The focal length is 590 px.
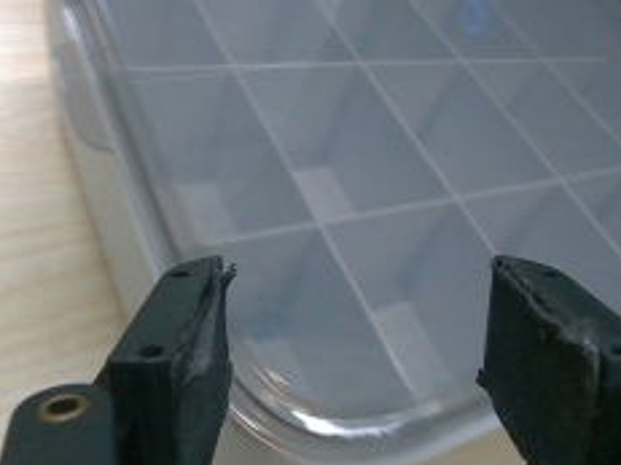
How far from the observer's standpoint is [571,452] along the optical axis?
7.5cm

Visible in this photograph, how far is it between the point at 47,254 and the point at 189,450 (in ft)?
0.547

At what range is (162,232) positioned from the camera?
13.7 centimetres

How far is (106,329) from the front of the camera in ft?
0.681

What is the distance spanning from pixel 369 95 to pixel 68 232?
0.126 meters

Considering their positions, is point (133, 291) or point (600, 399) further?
point (133, 291)

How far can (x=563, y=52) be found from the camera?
0.929ft

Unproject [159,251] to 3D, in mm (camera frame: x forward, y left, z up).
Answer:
(134, 35, -4)

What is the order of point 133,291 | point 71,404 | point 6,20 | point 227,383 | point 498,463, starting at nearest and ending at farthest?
point 71,404
point 227,383
point 133,291
point 498,463
point 6,20

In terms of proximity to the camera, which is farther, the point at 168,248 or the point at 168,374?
the point at 168,248

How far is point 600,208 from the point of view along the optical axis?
0.214m

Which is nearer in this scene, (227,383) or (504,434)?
(227,383)

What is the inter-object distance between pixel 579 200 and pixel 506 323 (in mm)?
142

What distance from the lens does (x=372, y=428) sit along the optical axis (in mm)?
125

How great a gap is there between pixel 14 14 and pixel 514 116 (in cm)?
24.2

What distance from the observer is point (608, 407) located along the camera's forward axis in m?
0.070

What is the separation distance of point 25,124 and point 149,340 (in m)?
0.213

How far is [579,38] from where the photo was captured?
0.299 m

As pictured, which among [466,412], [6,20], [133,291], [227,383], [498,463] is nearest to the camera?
[227,383]

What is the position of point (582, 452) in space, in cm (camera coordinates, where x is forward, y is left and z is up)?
(7.3, -3.5, -2.8)

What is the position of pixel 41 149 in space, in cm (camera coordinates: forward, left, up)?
(24.6, 11.3, 3.5)

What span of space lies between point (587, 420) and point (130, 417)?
0.057m

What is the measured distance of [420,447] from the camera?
0.422ft
